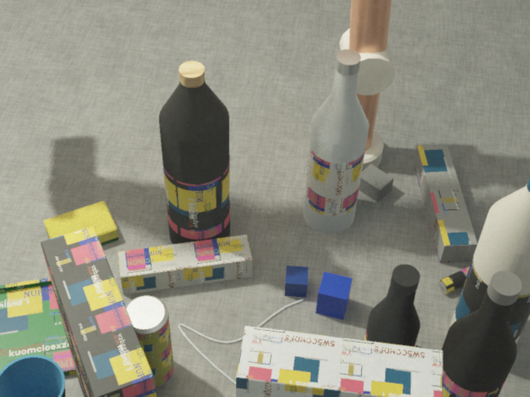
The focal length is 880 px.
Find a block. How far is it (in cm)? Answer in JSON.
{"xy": [334, 295], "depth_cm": 115.2}
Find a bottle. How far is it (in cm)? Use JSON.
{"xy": [195, 159], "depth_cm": 109.4}
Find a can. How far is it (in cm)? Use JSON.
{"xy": [153, 335], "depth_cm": 101.9}
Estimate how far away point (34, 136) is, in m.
1.393
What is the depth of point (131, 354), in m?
0.810
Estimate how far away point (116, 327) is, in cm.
82.9
